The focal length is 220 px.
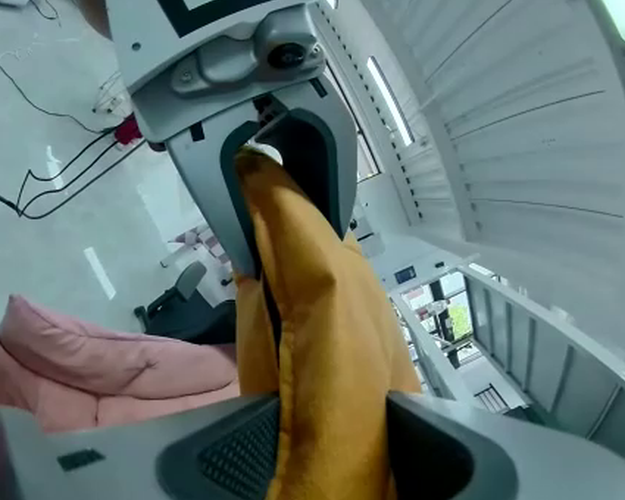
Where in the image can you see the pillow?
[318, 399]

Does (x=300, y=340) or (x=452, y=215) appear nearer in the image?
(x=300, y=340)

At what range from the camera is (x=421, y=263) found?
432.1 centimetres

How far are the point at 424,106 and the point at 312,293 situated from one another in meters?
2.757

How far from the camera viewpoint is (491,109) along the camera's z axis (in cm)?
139.0

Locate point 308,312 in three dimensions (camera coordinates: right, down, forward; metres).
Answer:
(-0.002, 0.027, 0.095)

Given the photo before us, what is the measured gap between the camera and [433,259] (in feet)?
14.031

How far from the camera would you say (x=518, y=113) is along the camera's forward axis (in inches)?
45.22

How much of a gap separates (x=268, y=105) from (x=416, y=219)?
4.595 metres

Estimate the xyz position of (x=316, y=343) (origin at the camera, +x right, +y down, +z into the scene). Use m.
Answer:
(0.001, 0.038, 0.086)

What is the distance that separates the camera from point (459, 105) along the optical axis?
5.765 feet

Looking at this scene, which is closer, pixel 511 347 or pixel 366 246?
pixel 511 347

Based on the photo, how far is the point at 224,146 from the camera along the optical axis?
0.110m

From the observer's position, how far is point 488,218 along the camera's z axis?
2061 mm

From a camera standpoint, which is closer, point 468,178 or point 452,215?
point 468,178

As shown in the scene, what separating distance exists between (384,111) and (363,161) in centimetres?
102.4

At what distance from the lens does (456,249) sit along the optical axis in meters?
2.607

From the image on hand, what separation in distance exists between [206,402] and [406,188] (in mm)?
4466
